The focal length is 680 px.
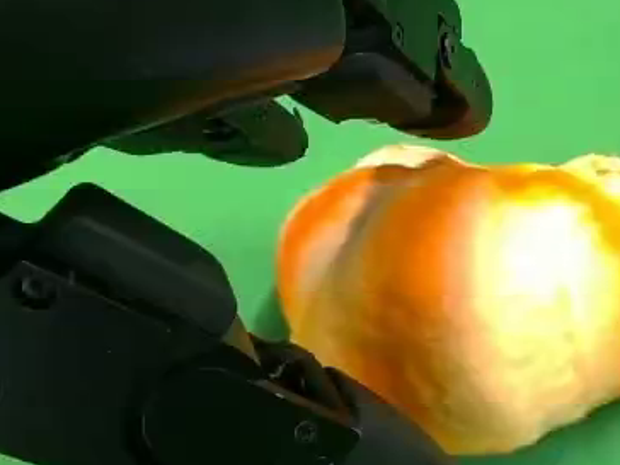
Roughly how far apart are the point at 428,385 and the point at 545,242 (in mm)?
35

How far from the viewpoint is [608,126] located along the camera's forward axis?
0.23 metres

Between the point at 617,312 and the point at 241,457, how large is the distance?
0.256ft

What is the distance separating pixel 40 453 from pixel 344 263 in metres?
0.07

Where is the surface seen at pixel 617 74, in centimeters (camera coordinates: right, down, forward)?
(11.8, -6.1, 25.1)

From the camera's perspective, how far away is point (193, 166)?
0.30 metres

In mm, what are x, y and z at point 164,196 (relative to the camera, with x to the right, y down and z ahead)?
(-61, -15, 289)

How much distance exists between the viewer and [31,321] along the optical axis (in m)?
0.08

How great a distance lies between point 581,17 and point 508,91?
68mm

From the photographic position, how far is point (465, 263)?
0.409 ft

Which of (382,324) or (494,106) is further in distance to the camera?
(494,106)

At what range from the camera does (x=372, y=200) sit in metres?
0.15

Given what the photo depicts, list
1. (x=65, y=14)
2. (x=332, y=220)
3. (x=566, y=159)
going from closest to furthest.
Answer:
1. (x=65, y=14)
2. (x=332, y=220)
3. (x=566, y=159)

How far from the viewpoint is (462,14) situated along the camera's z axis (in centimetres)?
34.5

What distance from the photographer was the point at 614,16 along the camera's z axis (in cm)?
29.0

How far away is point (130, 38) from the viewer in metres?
0.07

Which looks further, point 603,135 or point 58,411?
point 603,135

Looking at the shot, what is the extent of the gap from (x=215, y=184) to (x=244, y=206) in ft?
0.09

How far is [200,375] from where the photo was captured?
8.5cm

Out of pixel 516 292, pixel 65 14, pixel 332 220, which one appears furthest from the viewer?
pixel 332 220

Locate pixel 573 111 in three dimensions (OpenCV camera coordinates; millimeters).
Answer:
(96, -45, 241)

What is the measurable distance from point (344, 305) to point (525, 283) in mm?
37

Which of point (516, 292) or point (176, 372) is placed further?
point (516, 292)
